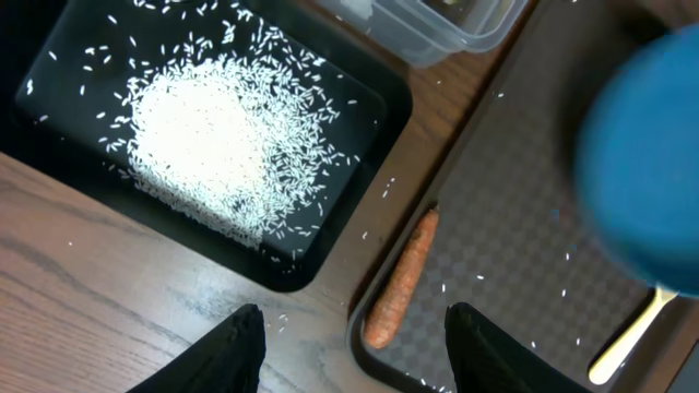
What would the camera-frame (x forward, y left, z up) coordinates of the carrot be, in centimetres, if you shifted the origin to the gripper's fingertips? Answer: 19.9, -3.0, -6.4
